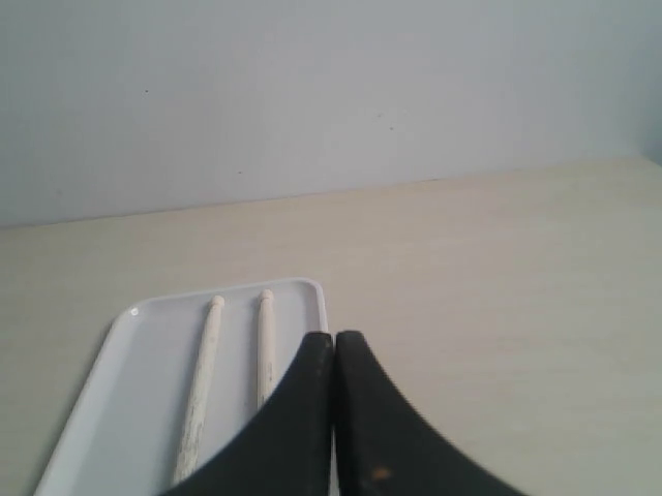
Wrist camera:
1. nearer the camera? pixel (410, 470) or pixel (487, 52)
Pixel (410, 470) is closer to the camera.
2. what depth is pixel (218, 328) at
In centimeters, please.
45.2cm.
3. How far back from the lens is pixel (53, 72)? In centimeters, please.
60.8cm, roughly.
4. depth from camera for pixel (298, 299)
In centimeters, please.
47.5cm.
